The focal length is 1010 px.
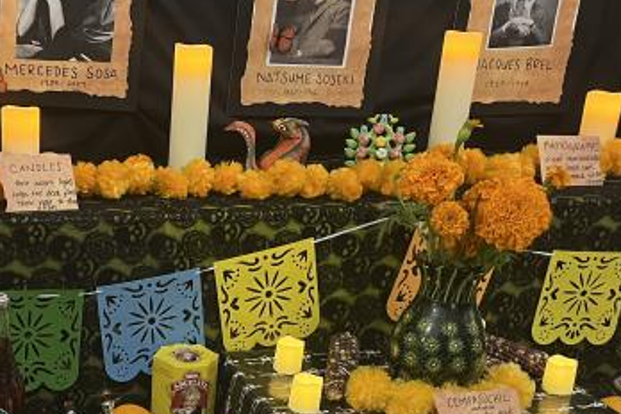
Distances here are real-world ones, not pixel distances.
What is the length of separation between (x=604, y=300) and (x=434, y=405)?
0.59 meters

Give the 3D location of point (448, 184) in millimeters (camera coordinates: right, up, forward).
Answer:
(190, 30, 1408)

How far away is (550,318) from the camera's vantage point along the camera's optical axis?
1.91 metres

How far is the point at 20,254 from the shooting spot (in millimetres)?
1489

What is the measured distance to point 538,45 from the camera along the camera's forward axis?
208cm

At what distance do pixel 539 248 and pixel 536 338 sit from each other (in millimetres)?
177

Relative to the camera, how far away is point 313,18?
1864 millimetres

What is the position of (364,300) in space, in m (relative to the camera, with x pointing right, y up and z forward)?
(0.10, -0.17, 1.78)

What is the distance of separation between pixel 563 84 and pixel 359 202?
0.63 metres

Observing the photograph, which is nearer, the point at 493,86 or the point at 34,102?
the point at 34,102

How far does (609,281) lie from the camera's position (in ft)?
6.36

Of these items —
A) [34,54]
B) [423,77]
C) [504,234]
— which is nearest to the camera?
[504,234]

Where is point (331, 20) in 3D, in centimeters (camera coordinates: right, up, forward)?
(4, 34, 188)

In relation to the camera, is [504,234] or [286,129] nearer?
[504,234]

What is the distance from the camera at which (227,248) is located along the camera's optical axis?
1.64 m

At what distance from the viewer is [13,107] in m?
1.55

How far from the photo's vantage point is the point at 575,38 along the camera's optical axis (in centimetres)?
211

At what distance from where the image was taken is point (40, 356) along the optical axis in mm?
1549

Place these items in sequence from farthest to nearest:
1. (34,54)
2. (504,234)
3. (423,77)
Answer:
1. (423,77)
2. (34,54)
3. (504,234)

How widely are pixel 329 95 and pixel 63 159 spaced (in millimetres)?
577

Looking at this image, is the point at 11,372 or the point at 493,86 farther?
the point at 493,86

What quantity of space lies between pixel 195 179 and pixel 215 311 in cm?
22

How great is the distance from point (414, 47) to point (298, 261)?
54cm
